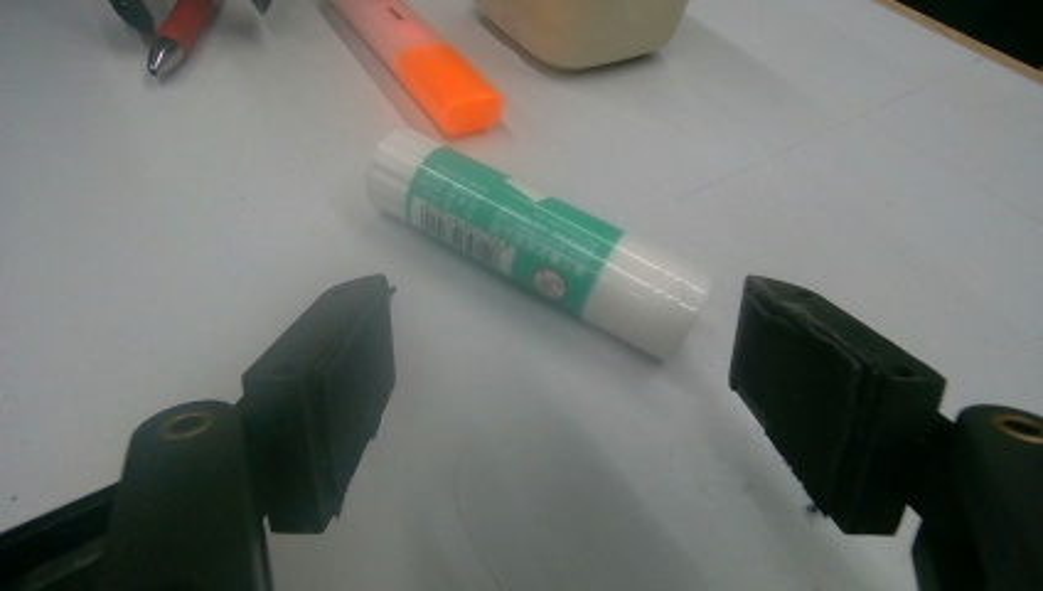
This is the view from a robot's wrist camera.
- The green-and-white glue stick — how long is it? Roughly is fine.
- The true length of the green-and-white glue stick, not its pixel size, is 4 inches.
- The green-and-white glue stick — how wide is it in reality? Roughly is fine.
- The breadth of the green-and-white glue stick is about 1 inch.
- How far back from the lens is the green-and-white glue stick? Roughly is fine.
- The distance from the camera to the green-and-white glue stick comes out to 5 inches.
